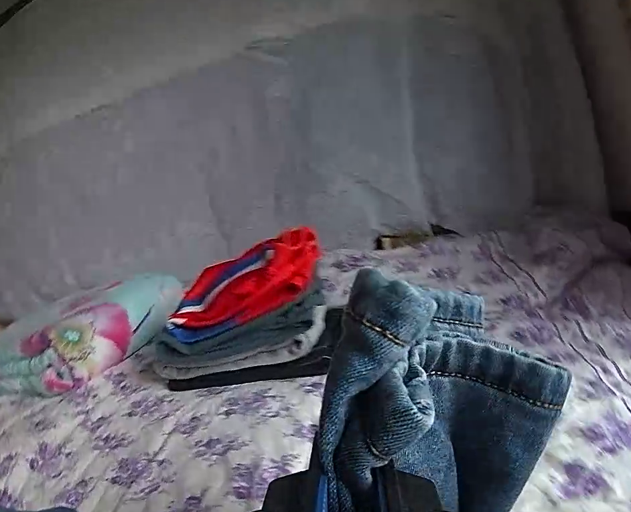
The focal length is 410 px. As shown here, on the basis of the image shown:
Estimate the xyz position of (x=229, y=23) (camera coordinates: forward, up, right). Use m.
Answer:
(0.910, 0.595, -0.222)

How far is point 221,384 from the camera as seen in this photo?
1.861 feet

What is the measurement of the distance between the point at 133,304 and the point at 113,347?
133 millimetres

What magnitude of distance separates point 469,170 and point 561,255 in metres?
0.261

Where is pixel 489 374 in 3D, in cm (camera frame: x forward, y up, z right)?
(11.4, -3.5, 5.3)

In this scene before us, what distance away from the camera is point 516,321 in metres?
0.596

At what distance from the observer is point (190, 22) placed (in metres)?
0.923

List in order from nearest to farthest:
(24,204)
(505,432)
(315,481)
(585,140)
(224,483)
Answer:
1. (315,481)
2. (505,432)
3. (224,483)
4. (585,140)
5. (24,204)

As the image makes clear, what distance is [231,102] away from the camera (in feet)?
3.011

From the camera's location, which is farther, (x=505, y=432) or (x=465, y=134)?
(x=465, y=134)

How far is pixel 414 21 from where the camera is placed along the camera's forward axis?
827mm

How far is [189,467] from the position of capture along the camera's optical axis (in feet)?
1.161

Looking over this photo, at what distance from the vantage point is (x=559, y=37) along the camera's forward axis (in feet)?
2.608

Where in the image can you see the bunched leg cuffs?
[414,366]

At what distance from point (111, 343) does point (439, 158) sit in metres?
0.732

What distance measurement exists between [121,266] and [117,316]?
0.309m

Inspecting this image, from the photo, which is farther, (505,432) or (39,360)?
(39,360)

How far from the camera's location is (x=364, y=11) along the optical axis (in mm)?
847
